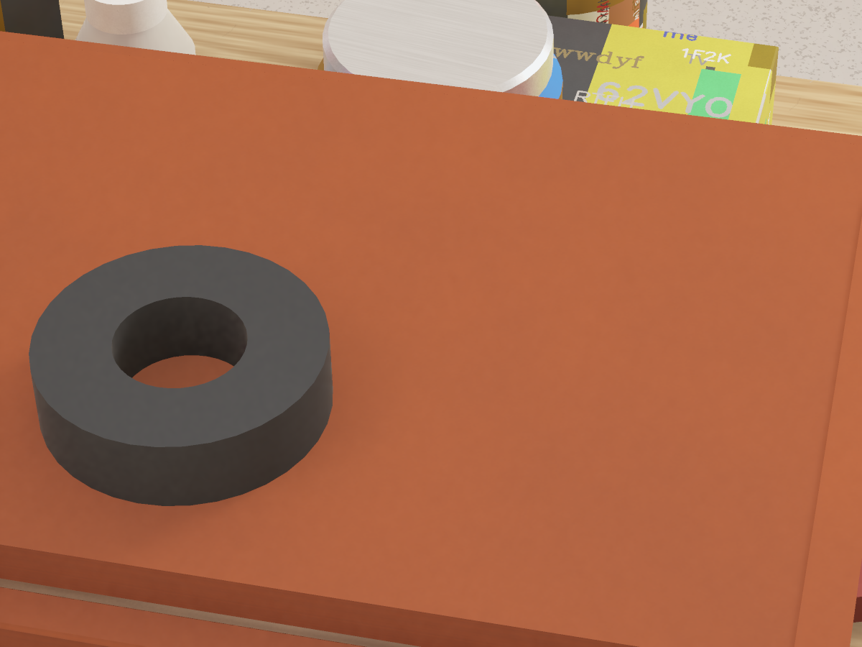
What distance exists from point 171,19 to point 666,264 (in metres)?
0.343

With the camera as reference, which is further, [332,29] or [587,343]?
[332,29]

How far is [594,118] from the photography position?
681 mm

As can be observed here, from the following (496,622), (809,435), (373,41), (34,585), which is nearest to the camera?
(496,622)

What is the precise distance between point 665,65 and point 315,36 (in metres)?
0.199

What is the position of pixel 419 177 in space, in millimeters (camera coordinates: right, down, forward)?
(-3, -39, 663)

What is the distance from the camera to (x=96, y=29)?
2.999ft

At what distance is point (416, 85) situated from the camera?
0.694 meters

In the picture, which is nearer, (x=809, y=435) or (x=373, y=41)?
(x=809, y=435)

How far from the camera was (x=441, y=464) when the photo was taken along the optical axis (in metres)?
0.583

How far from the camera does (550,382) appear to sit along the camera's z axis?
603 millimetres

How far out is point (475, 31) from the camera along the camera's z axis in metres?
0.824

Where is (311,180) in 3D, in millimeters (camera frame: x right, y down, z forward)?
(-32, -38, 663)

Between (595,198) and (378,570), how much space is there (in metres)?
0.142

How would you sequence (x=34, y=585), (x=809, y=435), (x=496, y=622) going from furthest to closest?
(x=34, y=585), (x=809, y=435), (x=496, y=622)

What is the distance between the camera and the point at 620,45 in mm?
936

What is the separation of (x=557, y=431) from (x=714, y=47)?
1.232 feet

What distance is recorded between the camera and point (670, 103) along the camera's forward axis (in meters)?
0.909

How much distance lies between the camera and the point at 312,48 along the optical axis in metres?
1.062

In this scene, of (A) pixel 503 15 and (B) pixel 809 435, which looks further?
(A) pixel 503 15

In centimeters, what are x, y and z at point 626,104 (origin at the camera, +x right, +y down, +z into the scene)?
(7.1, -8.0, 90.9)

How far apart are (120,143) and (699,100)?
11.73 inches

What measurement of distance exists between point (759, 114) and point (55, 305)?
377 millimetres
